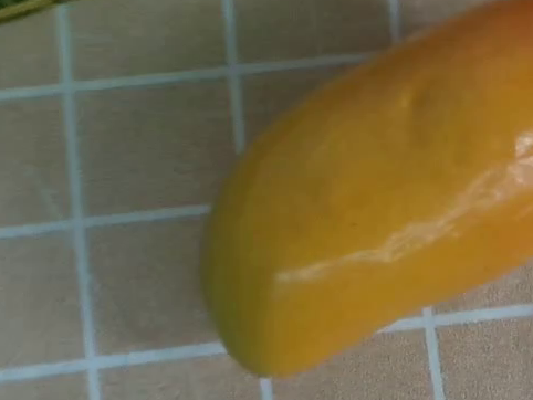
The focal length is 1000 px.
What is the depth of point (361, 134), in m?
0.236
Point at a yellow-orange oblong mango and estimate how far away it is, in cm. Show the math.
Location: (411, 188)
Edges: (360, 65), (468, 288)
Size in pixels = √((468 − 360)² + (288 − 65)²) = 248 px
Physical size ≈ 6.1 cm
Distance = focal length × physical size / size in pixels = 1000 × 6.1 / 248 = 24.6 cm
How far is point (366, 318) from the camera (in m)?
0.248
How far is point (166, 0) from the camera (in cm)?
29.5
